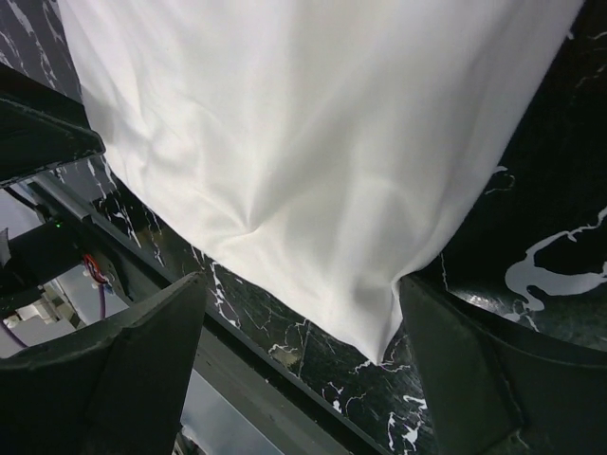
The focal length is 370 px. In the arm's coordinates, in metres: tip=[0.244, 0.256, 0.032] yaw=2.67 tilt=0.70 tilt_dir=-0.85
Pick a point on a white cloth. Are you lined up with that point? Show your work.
White cloth: at (317, 141)
Going straight down, the gripper lands at: (317, 267)
Error right in the picture ≈ 0.000 m
Error up in the picture ≈ 0.056 m
Picture right, in the arm's axes = (cos(yaw), sin(yaw)) = (cos(2.67), sin(2.67)) = (-0.891, 0.454)
Picture up, in the arm's axes = (-sin(yaw), cos(yaw)) = (-0.454, -0.891)
Move = error right × picture right + error up × picture up = 0.000 × (-0.891, 0.454) + 0.056 × (-0.454, -0.891) = (-0.025, -0.050) m
Goal = tip + move = (0.244, 0.256) + (-0.025, -0.050) = (0.219, 0.206) m
Distance to move = √((-0.025)² + (-0.050)²) = 0.056 m
Lined up (within 0.02 m)? 0.056 ≥ 0.02, so no
